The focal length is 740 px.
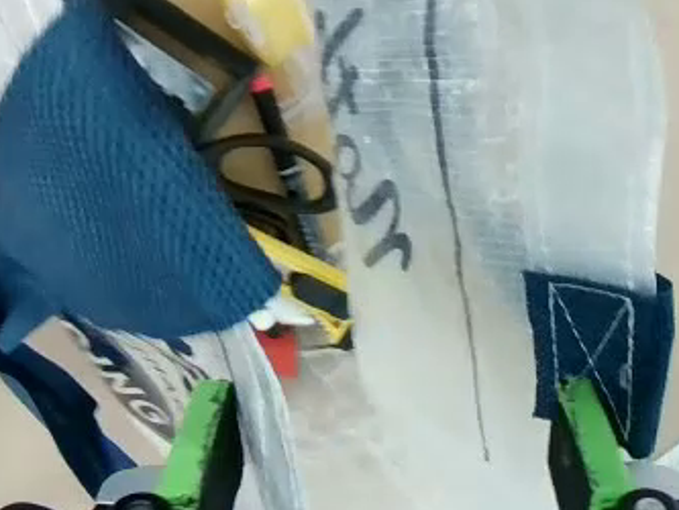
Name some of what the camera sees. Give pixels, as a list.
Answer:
- shopping bag (512, 158)
- navy mesh handle (107, 196)

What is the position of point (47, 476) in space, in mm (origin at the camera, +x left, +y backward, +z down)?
(154, -358, 117)

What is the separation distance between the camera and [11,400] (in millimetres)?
346

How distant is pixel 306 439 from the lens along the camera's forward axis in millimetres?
402

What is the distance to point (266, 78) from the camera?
0.35 meters

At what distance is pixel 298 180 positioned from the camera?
364mm

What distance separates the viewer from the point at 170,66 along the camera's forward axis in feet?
1.10

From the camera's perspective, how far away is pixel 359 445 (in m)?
0.41

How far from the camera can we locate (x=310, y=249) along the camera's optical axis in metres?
0.37

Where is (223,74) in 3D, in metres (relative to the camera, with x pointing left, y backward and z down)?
(0.056, -0.341, -0.085)

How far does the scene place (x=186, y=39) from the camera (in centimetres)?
33.2
